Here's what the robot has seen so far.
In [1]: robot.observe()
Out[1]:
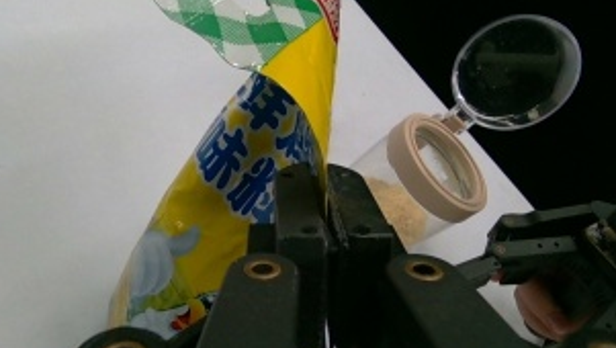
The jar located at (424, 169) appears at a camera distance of 28.6cm.
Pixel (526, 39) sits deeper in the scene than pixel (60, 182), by 8.5cm.
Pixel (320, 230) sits 8.3cm from the camera.
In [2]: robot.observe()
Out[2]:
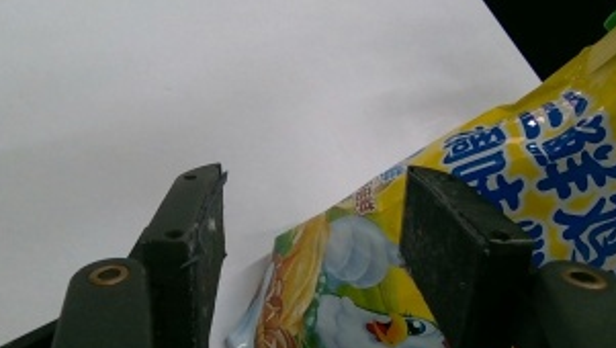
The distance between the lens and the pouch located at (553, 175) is 13.6cm.
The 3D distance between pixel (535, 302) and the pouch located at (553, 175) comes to 7.7cm.
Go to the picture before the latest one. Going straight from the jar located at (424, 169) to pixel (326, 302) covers 21.5cm.
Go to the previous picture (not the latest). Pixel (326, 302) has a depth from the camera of 8.4cm.
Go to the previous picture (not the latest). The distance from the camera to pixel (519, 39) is 31.7cm.
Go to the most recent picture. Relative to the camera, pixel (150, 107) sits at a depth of 22.8cm.
